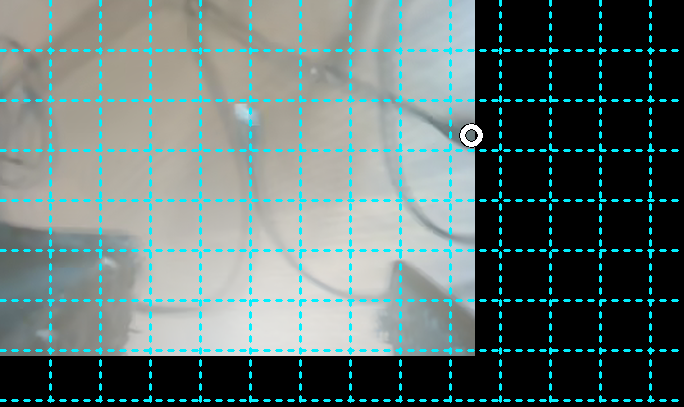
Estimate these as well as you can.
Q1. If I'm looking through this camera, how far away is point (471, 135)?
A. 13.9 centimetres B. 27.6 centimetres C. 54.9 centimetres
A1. B.

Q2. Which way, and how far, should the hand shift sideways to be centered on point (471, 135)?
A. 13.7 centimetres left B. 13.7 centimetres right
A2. B.

